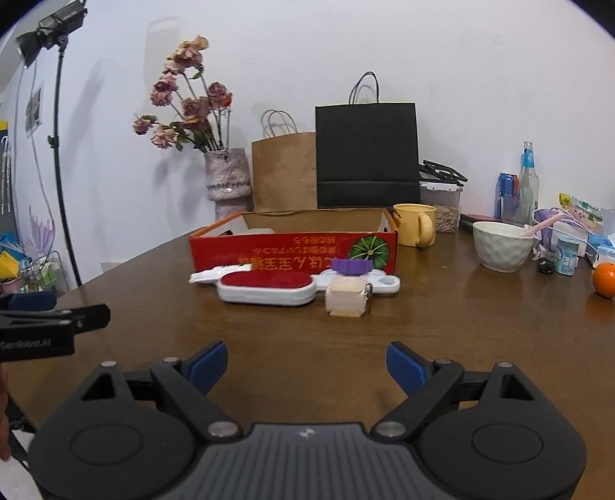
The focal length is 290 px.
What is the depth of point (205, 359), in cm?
10.6
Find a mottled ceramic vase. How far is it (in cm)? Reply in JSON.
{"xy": [227, 185], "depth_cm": 75.6}
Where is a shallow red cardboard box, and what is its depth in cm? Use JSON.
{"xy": [292, 252], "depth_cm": 42.1}
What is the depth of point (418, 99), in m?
0.633
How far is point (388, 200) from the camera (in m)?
0.661
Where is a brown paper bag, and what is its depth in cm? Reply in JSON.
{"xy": [285, 173], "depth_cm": 75.2}
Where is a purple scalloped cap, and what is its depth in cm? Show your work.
Location: (352, 266)
Edge pixels: (331, 267), (372, 268)
Apparent span = sqrt((372 - 331)^2 + (268 - 267)^2) = 41 px
Real span ≈ 5.4 cm
Distance from the camera = focal length * real span / apparent span = 290 * 5.4 / 41 = 38.2 cm
